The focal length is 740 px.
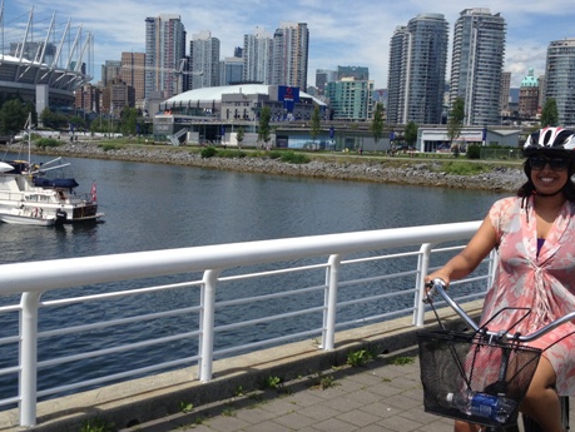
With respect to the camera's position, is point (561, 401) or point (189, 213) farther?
point (189, 213)

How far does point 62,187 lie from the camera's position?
42856 millimetres

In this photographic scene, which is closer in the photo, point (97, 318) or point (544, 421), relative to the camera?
point (544, 421)

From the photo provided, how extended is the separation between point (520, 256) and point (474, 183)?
66.3 m

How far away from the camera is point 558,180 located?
129 inches

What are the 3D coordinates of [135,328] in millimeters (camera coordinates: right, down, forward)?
(-3135, 2332, 15256)

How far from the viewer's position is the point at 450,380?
277 centimetres

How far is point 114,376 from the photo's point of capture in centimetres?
461

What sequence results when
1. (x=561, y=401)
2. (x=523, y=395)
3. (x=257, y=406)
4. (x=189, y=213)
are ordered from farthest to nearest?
1. (x=189, y=213)
2. (x=257, y=406)
3. (x=561, y=401)
4. (x=523, y=395)

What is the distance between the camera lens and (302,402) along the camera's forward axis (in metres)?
5.30

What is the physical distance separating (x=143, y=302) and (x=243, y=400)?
1354cm

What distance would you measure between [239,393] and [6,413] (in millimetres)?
1650

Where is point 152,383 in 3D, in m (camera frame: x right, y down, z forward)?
(-0.92, 1.14, 5.01)

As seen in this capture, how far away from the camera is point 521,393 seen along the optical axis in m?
2.72

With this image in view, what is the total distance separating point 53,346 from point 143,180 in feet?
182

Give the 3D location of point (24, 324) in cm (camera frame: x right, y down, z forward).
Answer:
(-145, 60, 404)

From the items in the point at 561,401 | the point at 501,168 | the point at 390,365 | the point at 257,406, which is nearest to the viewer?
the point at 561,401

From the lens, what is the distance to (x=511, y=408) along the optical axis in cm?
267

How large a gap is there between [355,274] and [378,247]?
51.1 ft

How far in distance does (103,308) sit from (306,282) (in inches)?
219

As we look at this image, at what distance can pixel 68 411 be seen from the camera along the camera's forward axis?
4.43 m

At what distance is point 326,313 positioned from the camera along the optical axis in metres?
6.07

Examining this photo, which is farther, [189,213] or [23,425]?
[189,213]
